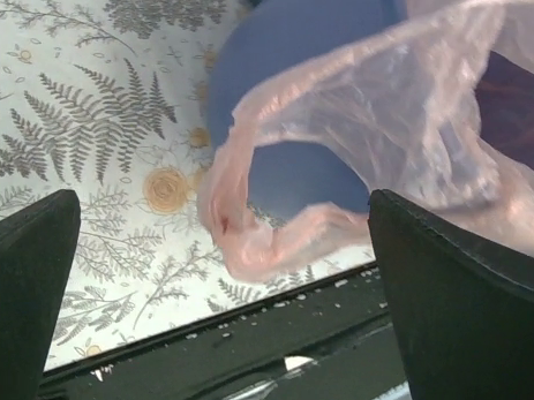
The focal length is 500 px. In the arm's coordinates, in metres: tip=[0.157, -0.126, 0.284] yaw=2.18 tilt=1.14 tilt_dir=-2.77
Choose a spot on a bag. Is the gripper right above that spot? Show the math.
Bag: pixel (521, 108)
Where the gripper would land: (69, 221)
Offset right in the image ≈ 0.248 m
Offset up in the image ≈ 0.071 m
Image right, in the arm's axes = (cos(yaw), sin(yaw)) = (cos(2.18), sin(2.18)) = (-0.572, 0.820)
Image up, in the arm's axes = (-sin(yaw), cos(yaw)) = (-0.820, -0.572)
Move = offset right × image right + offset up × image up = 0.248 × (-0.572, 0.820) + 0.071 × (-0.820, -0.572) = (-0.200, 0.163) m
Goal = tip + move = (0.157, -0.126) + (-0.200, 0.163) = (-0.043, 0.037) m
Length of the move = √((-0.200)² + 0.163²) = 0.258 m
Lined up (within 0.02 m)? 0.258 ≥ 0.02, so no
